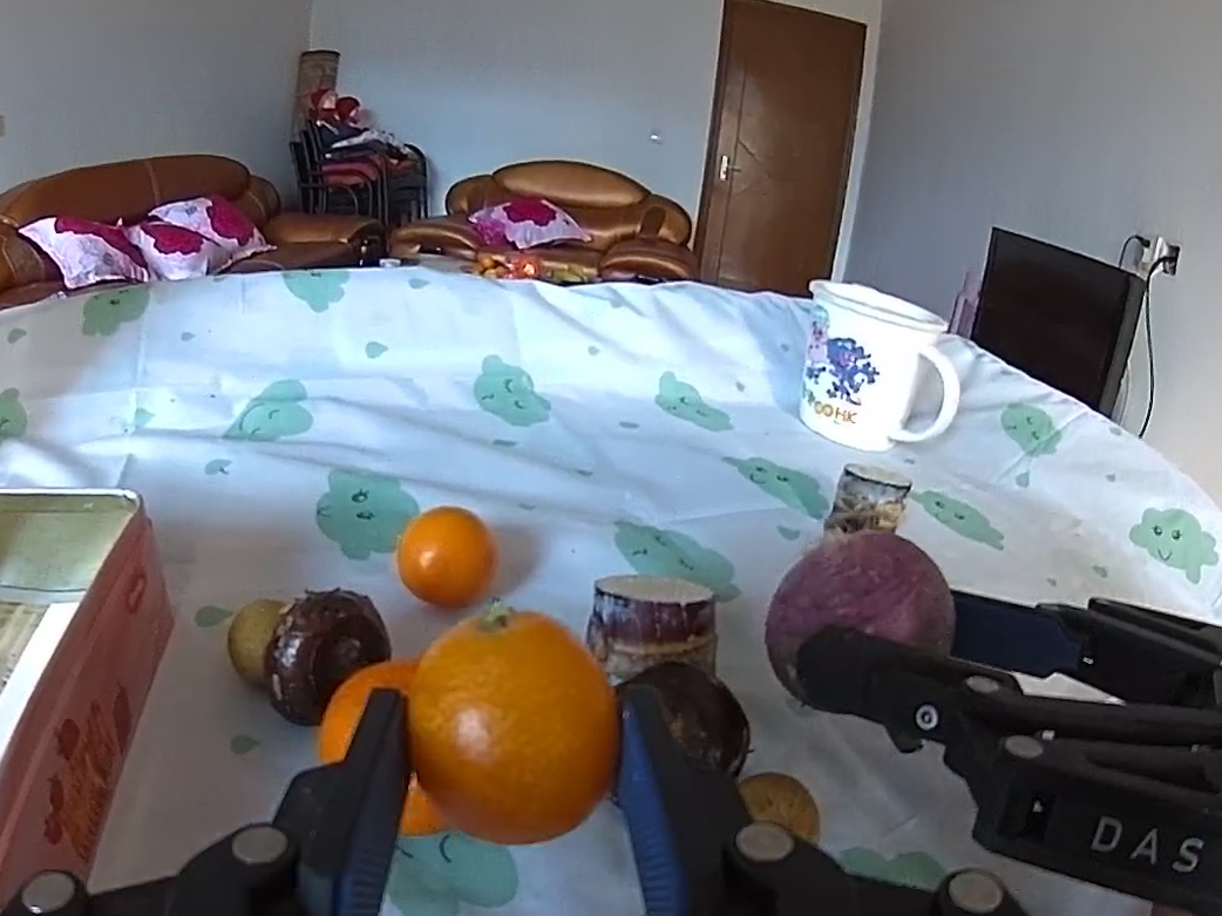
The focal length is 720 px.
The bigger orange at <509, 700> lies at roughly 10.4 cm from the camera.
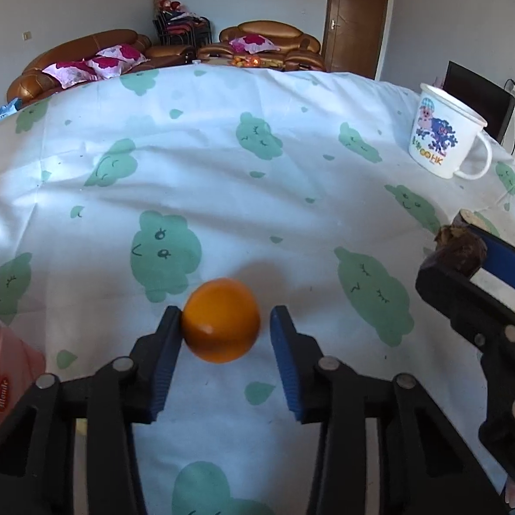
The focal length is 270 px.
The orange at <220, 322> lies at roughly 10.0 cm from the camera.
